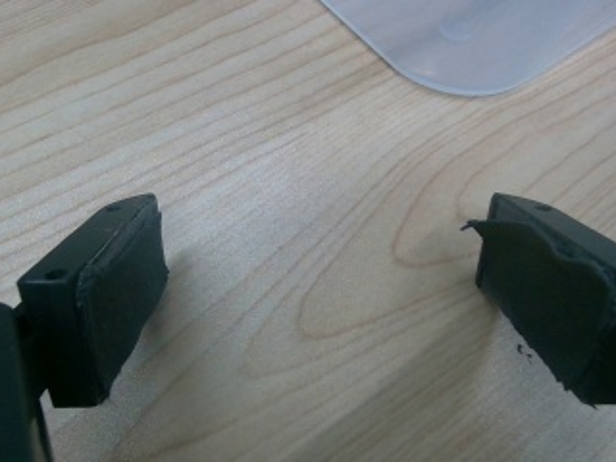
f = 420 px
Input: is the box at pixel (480, 37) further away than 29 cm from cam
Output: No.
Input: Please determine whether the surface at (312, 31) is closer to the camera than the surface at (39, 147).
Output: No.
Input: Where along the depth axis is the surface at (359, 285), counting from the camera? (in cm)
Output: 10.3 cm.
Input: Of the surface at (410, 124) and the surface at (262, 376), which sits deeper in the scene?
Output: The surface at (410, 124).
Input: How much distance separates the camera from the surface at (27, 201)? (in cm)
Output: 10.8 cm.
